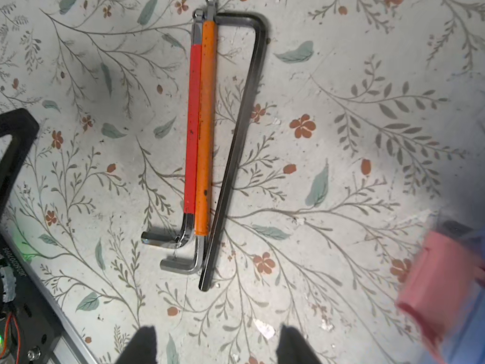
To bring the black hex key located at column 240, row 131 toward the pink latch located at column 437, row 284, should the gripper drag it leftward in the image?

No.

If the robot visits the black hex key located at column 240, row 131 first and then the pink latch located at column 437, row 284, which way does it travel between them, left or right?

Right.

